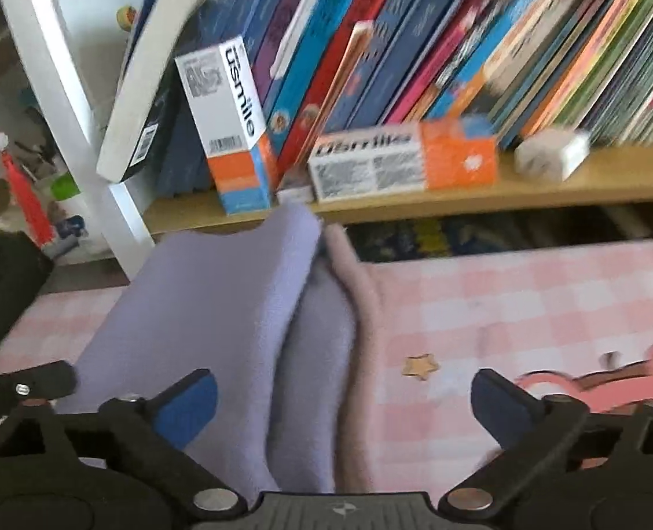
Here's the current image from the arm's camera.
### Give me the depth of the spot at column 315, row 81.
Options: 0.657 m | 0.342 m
0.342 m

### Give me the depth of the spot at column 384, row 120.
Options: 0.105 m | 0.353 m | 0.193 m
0.353 m

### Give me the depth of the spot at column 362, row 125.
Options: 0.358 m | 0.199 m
0.358 m

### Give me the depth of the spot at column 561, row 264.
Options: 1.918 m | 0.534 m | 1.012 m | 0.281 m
0.281 m

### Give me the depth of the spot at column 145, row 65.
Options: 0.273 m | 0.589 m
0.273 m

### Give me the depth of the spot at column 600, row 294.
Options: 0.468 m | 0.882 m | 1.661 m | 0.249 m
0.249 m

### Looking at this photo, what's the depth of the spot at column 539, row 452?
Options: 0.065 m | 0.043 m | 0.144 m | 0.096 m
0.065 m

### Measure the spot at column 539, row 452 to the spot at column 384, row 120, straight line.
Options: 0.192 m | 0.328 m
0.328 m

